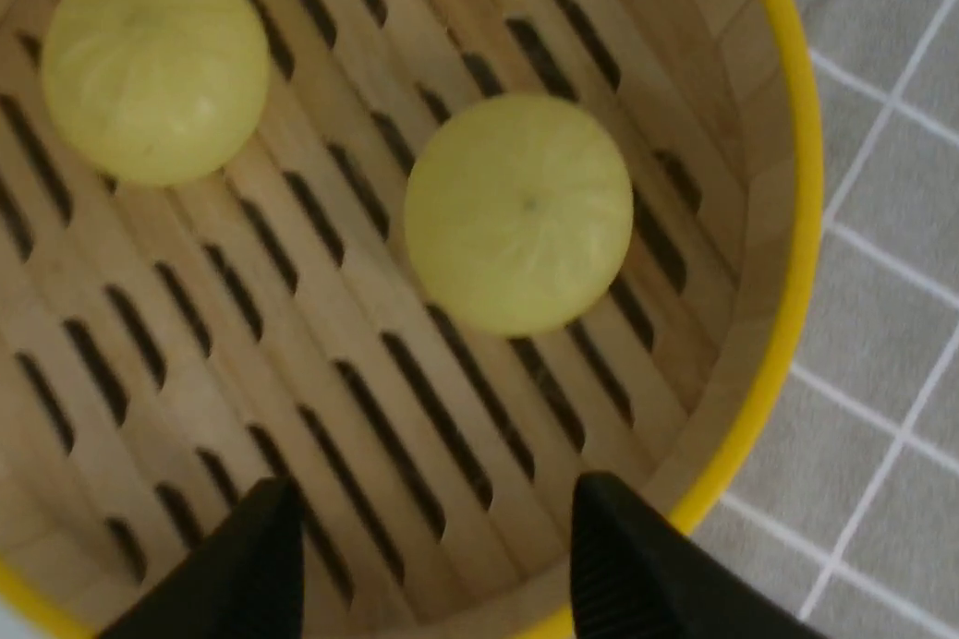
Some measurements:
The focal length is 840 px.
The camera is 0.253 metres above the work surface.
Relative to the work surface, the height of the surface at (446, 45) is 0.032 metres.
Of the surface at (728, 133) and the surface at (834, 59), the surface at (834, 59) is lower.
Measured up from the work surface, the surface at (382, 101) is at 0.032 metres.
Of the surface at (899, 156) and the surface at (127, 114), the surface at (127, 114) is higher.
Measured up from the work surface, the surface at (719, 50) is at 0.046 metres.
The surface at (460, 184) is 0.068 metres above the work surface.
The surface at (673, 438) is 0.041 metres above the work surface.
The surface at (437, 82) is 0.031 metres above the work surface.
